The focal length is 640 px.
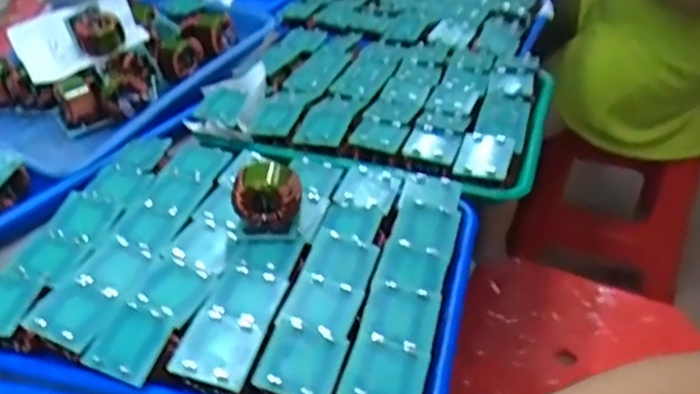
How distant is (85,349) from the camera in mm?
397

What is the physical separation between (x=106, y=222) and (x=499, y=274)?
585 mm

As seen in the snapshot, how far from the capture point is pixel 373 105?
2.180ft

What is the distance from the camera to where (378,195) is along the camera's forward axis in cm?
52.1

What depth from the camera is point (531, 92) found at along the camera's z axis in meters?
0.711

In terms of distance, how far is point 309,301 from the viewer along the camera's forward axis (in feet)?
1.373

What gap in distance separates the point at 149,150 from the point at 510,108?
34.8cm

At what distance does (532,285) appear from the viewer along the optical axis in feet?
2.945

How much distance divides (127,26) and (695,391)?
2.245ft

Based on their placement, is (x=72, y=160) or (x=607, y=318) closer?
(x=72, y=160)

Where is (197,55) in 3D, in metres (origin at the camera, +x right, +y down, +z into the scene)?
(-0.174, -0.162, 0.734)

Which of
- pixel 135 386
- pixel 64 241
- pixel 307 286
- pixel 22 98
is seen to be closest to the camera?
pixel 135 386

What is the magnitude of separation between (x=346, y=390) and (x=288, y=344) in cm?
4.7

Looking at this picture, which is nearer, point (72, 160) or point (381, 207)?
point (381, 207)

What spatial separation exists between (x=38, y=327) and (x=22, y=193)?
0.768ft

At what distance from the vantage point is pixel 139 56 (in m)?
0.721

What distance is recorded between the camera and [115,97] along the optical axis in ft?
2.186

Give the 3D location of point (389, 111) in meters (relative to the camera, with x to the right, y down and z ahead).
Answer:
(0.039, -0.085, 0.644)

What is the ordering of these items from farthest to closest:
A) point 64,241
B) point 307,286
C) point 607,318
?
point 607,318 > point 64,241 > point 307,286

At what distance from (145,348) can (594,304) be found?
62.8 cm

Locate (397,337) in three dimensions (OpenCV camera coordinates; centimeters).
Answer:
(2.9, 8.6, 39.4)

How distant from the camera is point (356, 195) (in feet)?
1.706

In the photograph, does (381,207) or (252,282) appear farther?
(381,207)
